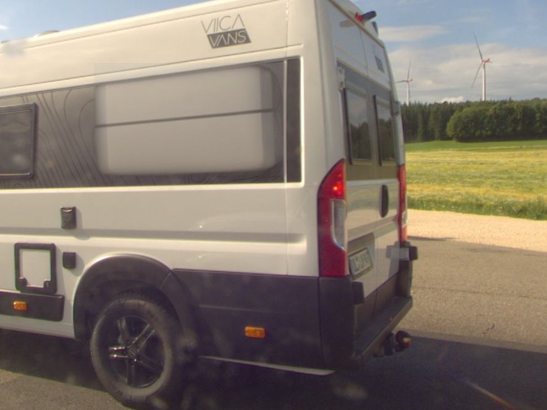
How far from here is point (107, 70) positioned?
378 cm

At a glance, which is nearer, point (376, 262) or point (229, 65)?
point (229, 65)

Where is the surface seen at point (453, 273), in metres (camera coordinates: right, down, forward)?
(2.63, 0.97, 9.70)

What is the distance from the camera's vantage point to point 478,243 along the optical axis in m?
14.0

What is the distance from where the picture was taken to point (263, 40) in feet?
11.1

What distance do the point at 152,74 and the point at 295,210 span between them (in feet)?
4.11

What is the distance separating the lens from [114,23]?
380 centimetres

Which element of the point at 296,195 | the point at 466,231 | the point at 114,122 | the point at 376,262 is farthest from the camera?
the point at 466,231

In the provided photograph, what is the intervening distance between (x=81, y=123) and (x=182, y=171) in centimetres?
85

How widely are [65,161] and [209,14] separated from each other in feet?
4.49

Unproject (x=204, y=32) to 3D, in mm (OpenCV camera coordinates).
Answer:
(-411, -999, 3535)

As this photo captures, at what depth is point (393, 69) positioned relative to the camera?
4.90 m

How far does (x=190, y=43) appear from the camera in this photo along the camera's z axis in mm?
3573

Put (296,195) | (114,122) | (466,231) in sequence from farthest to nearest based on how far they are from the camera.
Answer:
(466,231)
(114,122)
(296,195)

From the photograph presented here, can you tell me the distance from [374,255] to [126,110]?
1795 mm

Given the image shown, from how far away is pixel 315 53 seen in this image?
10.8 feet

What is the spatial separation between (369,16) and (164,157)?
5.64 ft

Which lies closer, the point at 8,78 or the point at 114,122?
the point at 114,122

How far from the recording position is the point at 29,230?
13.1 ft

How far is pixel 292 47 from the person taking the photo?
10.9ft

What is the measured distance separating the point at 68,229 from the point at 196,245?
3.23 ft

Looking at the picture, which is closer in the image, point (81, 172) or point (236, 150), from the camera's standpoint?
point (236, 150)

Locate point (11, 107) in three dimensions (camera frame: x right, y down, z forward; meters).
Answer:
(-1.91, -0.68, 4.07)
